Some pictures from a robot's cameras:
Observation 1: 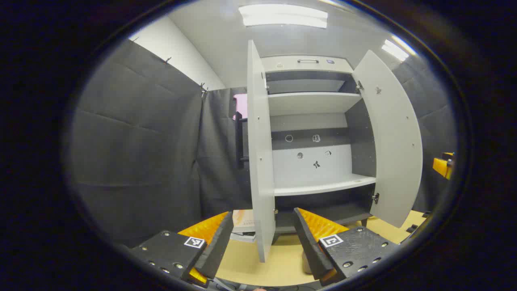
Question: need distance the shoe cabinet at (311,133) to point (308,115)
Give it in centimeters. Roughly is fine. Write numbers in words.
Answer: Fourteen centimetres

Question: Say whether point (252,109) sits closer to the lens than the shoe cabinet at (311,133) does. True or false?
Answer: True

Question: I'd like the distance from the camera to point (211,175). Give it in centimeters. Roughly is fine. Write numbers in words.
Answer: One hundred one centimetres

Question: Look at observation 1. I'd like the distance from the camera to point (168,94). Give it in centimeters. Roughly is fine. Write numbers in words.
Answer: Eighty-two centimetres

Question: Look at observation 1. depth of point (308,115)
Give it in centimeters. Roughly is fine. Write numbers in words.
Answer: Seventy-eight centimetres

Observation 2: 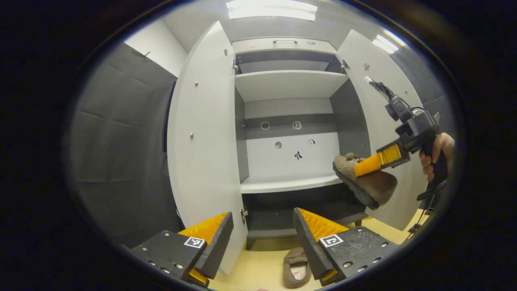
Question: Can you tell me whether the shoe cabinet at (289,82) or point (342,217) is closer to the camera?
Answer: Point (342,217)

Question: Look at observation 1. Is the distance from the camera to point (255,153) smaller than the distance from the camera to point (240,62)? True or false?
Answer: True

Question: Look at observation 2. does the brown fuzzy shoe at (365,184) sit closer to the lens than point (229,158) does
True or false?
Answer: True

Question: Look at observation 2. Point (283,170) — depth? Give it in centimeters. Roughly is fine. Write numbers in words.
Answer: Sixty-five centimetres

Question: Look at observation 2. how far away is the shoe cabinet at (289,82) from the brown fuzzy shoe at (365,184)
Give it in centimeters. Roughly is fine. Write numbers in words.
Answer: Fifty-two centimetres

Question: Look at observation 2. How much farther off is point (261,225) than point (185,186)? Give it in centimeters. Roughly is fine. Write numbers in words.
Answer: Twenty-six centimetres

